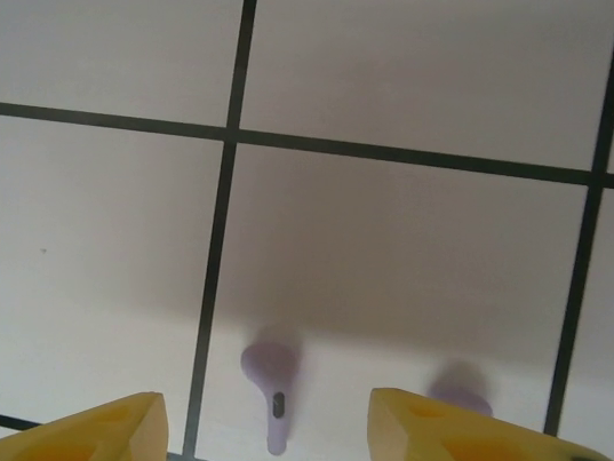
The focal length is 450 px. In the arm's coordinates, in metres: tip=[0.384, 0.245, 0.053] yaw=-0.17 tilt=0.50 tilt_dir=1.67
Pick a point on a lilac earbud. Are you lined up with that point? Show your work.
Lilac earbud: at (271, 388)
Spot straight below the gripper: (284, 366)
Error right in the image: about -0.004 m
Error up in the image: about -0.007 m
Image right, in the arm's axes = (cos(yaw), sin(yaw)) = (cos(-0.17), sin(-0.17)) = (0.986, -0.169)
Image up, in the arm's axes = (-sin(yaw), cos(yaw)) = (0.169, 0.986)
Move = error right * image right + error up * image up = -0.004 * (0.986, -0.169) + (-0.007) * (0.169, 0.986) = (-0.005, -0.006) m
New position = tip + move = (0.384, 0.245) + (-0.005, -0.006) = (0.379, 0.239) m
Length of the move = sqrt((-0.005)^2 + (-0.006)^2) = 0.008 m
Lined up (within 0.02 m)? 0.008 < 0.02, so yes
